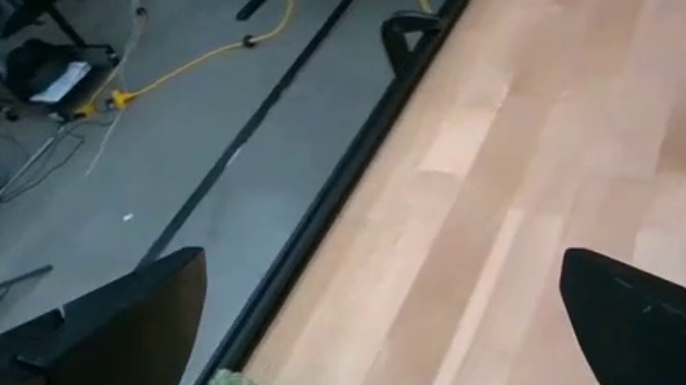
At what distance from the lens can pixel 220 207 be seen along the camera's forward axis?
1.967 metres

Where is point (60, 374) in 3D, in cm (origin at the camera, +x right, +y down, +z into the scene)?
(-3.5, 2.2, 6.2)

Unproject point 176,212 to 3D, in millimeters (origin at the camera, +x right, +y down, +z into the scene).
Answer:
(-679, 79, 2050)

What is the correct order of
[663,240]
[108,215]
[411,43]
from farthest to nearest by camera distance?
1. [108,215]
2. [411,43]
3. [663,240]

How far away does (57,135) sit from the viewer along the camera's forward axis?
114.82 inches

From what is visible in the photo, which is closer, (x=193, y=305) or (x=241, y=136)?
(x=193, y=305)

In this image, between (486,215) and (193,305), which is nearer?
(193,305)

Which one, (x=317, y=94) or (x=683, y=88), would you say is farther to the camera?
(x=317, y=94)

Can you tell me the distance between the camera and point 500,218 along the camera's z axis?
1.369 feet

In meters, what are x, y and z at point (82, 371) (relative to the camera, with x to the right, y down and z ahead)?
(-0.034, 0.024, 0.066)

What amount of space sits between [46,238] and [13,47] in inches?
65.55

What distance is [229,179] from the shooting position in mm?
2063

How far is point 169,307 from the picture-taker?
90mm

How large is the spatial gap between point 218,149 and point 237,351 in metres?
1.905

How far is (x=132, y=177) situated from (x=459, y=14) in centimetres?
205.1

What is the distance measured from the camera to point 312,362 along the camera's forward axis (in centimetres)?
39.2

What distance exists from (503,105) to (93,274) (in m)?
1.908

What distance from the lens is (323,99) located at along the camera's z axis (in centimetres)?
219.1

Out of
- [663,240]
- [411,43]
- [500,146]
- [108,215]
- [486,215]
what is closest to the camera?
[663,240]

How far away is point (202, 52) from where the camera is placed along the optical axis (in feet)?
9.607

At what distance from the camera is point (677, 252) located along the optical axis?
348mm

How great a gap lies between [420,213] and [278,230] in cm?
135.4

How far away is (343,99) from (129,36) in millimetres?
2132
